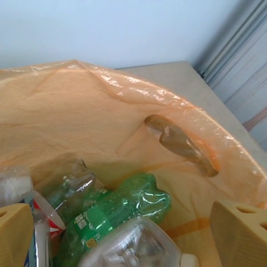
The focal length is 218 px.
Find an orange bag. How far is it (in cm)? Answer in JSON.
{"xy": [53, 122], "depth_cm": 21.0}
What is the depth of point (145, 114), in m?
0.214
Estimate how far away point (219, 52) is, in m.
0.791
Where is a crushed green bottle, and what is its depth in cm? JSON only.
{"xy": [123, 213], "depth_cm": 22.4}
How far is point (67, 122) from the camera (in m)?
0.217
